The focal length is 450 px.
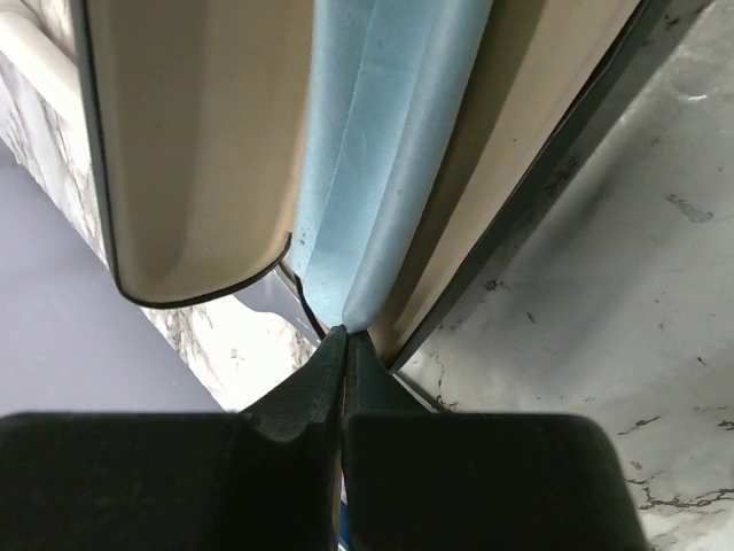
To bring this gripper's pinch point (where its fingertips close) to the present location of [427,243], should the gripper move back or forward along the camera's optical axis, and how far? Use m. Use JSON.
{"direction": "back", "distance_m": 0.025}

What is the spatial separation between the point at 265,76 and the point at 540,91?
0.069 m

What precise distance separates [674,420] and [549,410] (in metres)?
0.034

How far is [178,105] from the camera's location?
0.353 ft

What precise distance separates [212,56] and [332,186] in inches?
1.71

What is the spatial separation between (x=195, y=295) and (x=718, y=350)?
5.42 inches

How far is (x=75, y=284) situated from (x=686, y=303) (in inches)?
20.12

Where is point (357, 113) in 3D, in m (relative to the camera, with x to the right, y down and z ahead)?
(-0.003, -0.042, 0.113)

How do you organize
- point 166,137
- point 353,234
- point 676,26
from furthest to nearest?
point 353,234 → point 166,137 → point 676,26

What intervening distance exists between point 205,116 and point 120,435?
0.101 meters

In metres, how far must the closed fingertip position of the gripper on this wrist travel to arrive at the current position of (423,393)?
0.048

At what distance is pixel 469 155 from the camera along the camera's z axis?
11.0cm

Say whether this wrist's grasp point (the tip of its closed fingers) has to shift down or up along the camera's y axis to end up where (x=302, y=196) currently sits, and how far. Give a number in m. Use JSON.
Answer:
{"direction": "up", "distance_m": 0.044}

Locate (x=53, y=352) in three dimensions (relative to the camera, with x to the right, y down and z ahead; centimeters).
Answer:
(-28.6, 6.5, 40.0)

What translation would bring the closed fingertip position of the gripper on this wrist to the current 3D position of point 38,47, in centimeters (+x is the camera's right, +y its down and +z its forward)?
(-18.0, -15.0, 10.1)

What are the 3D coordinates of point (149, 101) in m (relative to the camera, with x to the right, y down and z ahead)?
(-0.050, -0.041, 0.101)

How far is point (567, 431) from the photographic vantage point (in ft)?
0.108

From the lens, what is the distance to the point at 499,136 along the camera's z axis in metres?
0.103

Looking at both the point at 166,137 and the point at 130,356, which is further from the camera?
the point at 130,356

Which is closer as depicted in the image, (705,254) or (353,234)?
(705,254)

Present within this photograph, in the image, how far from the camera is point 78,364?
399 mm

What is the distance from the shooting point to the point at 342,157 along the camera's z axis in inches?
4.79

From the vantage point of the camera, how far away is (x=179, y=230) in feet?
0.411

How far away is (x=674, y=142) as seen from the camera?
0.298 ft

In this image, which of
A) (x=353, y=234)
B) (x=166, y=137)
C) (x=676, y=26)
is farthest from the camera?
(x=353, y=234)

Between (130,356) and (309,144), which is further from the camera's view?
(130,356)

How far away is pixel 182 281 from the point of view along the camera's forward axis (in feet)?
0.435
